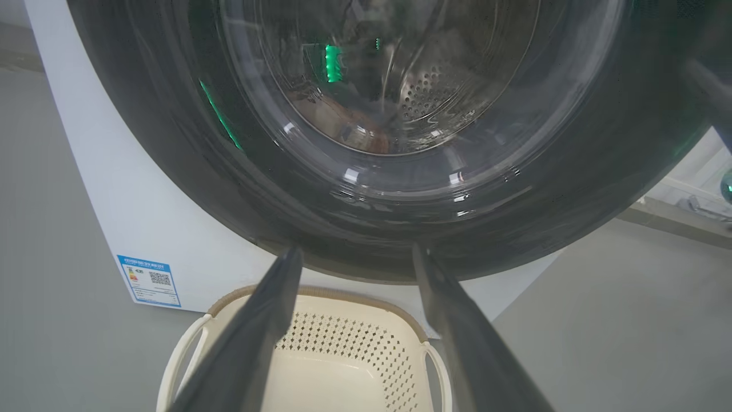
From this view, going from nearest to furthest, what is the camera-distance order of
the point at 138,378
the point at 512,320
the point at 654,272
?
the point at 138,378 → the point at 512,320 → the point at 654,272

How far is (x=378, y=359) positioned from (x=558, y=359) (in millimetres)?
381

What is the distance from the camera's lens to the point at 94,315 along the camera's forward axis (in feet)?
1.257

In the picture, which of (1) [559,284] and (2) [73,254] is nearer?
(2) [73,254]

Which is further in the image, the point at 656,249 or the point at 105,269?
the point at 656,249

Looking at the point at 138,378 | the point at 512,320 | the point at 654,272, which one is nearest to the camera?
the point at 138,378

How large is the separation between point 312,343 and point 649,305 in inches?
37.03

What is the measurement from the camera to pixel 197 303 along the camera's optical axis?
41.1 centimetres

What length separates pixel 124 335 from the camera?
0.377 meters

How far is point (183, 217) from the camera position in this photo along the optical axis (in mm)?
312

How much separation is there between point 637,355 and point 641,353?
18 millimetres

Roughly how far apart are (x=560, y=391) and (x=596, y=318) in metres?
0.287

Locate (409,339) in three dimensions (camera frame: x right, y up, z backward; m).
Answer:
(0.059, -0.196, -0.382)

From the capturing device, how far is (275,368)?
16.02 inches

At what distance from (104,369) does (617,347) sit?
94.9 centimetres

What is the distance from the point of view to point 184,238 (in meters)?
0.331

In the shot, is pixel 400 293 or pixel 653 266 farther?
pixel 653 266

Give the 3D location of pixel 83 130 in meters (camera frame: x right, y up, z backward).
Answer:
(-0.268, 0.063, -0.250)

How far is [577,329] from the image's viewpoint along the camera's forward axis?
0.611 m

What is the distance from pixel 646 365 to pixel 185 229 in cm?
93.2

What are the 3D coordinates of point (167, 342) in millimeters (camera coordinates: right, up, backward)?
(-287, -210, -390)

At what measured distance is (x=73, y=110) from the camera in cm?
24.0

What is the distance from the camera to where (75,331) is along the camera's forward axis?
0.359 meters
